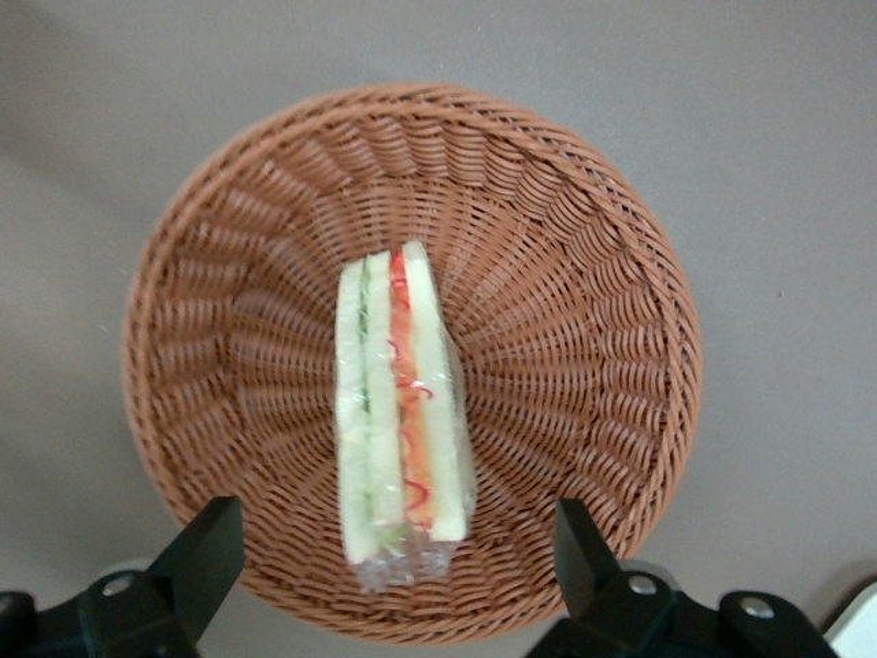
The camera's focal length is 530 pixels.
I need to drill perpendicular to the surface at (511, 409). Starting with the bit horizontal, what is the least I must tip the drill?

88°.

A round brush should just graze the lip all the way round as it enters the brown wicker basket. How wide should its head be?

0.27 meters.

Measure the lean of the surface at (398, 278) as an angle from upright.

44°.

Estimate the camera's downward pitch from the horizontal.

79°.

